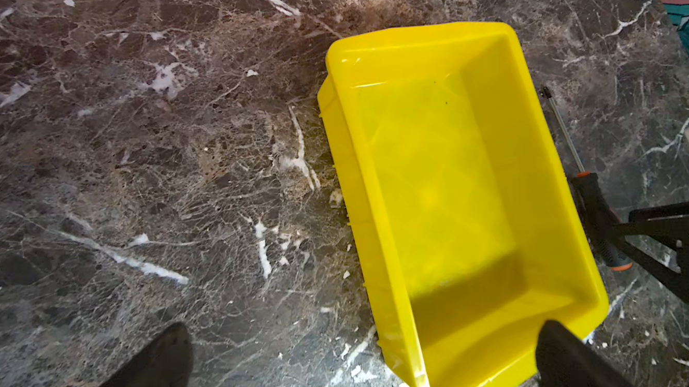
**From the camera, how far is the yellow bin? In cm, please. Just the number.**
33.1

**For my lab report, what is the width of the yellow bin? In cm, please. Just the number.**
18.1

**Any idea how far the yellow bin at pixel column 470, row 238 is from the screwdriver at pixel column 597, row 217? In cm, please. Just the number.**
15.2

